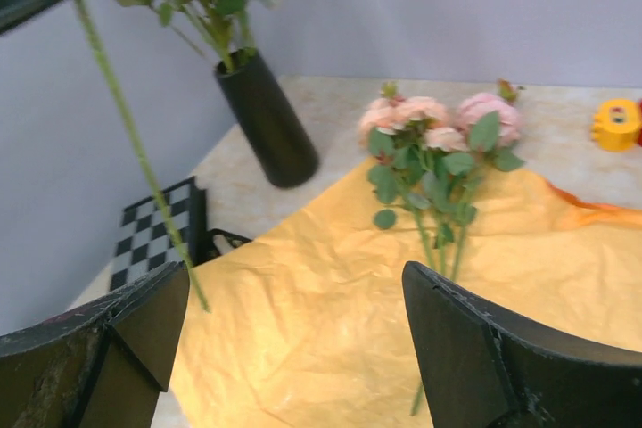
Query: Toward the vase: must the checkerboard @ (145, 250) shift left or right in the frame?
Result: right
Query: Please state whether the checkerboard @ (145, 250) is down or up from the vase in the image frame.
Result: down
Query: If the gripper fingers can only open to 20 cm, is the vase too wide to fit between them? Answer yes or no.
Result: no
